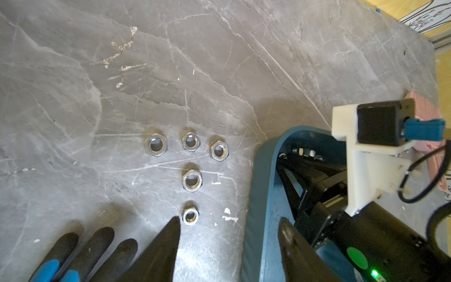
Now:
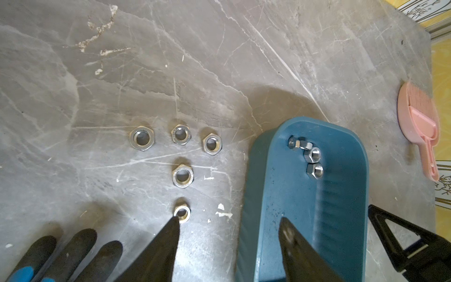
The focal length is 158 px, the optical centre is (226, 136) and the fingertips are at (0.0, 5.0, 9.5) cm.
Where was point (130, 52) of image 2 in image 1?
[147, 67]
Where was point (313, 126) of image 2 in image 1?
[316, 134]
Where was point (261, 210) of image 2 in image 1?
[266, 215]
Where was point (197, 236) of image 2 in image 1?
[204, 239]
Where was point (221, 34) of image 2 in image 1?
[228, 49]
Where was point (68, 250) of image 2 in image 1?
[90, 245]
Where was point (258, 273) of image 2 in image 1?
[263, 274]
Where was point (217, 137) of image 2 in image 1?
[224, 144]
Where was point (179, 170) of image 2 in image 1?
[189, 175]
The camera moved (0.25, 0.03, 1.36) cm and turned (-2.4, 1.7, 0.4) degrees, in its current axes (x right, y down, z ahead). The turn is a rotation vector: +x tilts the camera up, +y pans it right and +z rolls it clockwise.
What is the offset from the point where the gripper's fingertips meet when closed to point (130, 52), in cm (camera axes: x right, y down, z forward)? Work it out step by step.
In image 1: (147, 67)
Lens distortion: small
Corrected for the turn = (147, 67) rotated by (2.4, -1.7, -0.4) degrees = (139, 58)
Parallax in x = 139 - 130 = 9 px, too small to triangulate
Estimated depth: about 17.8 cm
Right of the camera: about -10.9 cm
Down from the camera: about -9.0 cm
Offset = (right, down, depth) - fingertips = (-10.9, -9.0, 17.8) - (0.0, 5.0, 9.5) = (-10.9, -14.0, 8.3) cm
Between the fingers? no
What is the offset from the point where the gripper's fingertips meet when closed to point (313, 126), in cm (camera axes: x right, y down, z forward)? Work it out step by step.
In image 1: (316, 134)
Lens distortion: small
Corrected for the turn = (316, 134) rotated by (2.4, -1.7, -0.4) degrees = (310, 127)
Parallax in x = 310 - 313 = -3 px, too small to triangulate
Estimated depth: about 19.0 cm
Right of the camera = (x - centre x) * depth / focal length = (313 - 226) * 19.0 / 158 = 10.5 cm
Down from the camera = (y - centre y) * depth / focal length = (126 - 136) * 19.0 / 158 = -1.2 cm
Offset = (right, down, depth) - fingertips = (10.5, -1.2, 19.0) - (0.0, 5.0, 9.5) = (10.5, -6.2, 9.5) cm
Between the fingers? no
